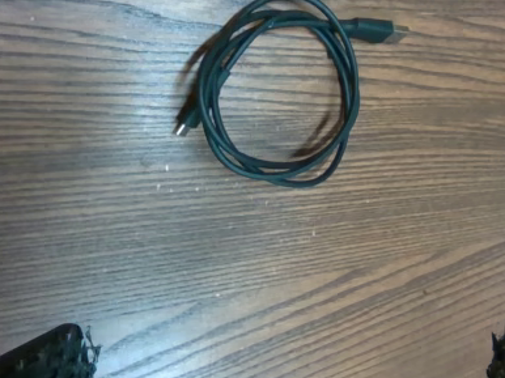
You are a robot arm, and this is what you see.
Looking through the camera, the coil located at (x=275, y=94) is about 24 cm away.
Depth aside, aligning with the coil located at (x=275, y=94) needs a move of 1 cm left and 2 cm up.
